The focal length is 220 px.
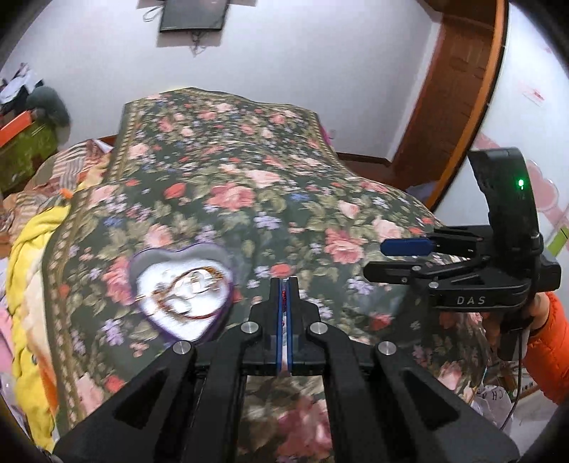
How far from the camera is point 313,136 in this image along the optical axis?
0.79 m

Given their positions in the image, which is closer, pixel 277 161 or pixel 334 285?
pixel 334 285

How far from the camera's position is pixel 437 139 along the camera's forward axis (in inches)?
59.53

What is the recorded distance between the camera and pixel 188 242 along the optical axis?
233 millimetres

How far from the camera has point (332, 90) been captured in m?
1.47

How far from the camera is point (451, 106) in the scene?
1267 mm

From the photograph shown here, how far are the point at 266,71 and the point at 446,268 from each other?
5.186 feet

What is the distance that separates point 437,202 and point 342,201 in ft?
3.99

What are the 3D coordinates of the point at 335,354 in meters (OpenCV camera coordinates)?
(0.017, 0.042, 0.064)

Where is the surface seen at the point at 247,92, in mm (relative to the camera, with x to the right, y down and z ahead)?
(-264, -953, 1296)

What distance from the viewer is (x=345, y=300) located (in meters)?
0.23

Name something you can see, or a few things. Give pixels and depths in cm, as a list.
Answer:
- heart-shaped purple tin [228,303]: 17.7 cm

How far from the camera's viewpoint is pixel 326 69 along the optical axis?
1.32 m

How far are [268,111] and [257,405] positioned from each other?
2.744 ft

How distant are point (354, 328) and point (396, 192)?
0.28m

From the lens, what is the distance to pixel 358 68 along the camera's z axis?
1362 mm

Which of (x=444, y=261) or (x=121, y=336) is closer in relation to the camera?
(x=121, y=336)
